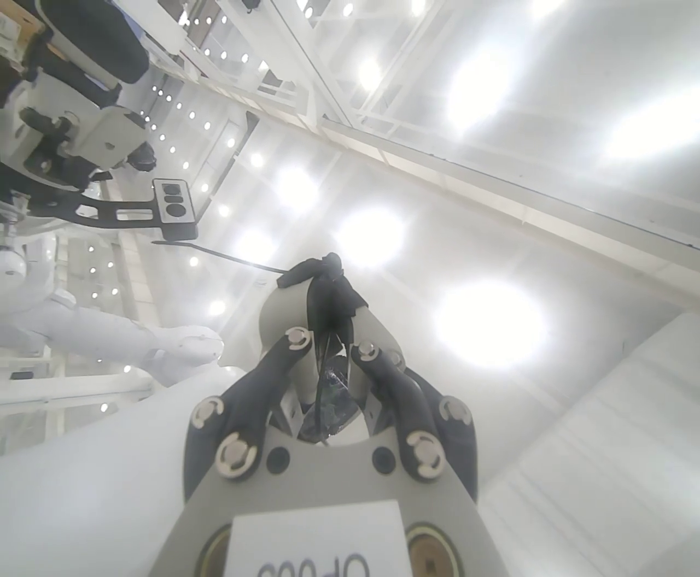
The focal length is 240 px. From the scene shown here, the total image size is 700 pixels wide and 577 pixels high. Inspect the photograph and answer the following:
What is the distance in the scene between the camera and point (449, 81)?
2.806 meters

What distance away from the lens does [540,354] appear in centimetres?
197.0

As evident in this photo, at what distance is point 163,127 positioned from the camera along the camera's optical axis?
241.41 inches

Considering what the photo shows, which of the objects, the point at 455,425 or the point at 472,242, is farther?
the point at 472,242

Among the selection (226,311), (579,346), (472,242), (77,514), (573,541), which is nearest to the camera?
(77,514)

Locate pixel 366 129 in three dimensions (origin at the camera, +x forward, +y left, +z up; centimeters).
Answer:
(318.4, -38.5, 205.3)

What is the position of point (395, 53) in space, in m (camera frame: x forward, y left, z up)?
(3.300, -0.798, 3.153)

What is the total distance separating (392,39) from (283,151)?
239.8 cm

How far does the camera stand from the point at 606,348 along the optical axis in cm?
178.4

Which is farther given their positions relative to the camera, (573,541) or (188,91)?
(188,91)

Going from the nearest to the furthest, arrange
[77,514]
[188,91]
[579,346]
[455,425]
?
[455,425] < [77,514] < [579,346] < [188,91]

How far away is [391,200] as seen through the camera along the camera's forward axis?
315.0 centimetres

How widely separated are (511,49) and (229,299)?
16.481 feet

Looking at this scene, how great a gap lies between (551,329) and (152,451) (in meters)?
2.580

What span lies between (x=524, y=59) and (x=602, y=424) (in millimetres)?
3326

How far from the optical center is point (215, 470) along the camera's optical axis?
2.41 inches

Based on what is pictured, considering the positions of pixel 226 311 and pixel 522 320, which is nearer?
pixel 522 320

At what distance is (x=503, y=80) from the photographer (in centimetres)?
253.9

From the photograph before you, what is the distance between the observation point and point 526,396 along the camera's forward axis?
1934 millimetres

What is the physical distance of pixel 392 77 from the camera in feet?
10.538

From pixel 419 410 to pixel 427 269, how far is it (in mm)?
2825

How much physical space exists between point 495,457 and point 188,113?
27.437 ft

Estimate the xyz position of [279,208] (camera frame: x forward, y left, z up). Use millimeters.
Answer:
(4420, 1042, 1417)
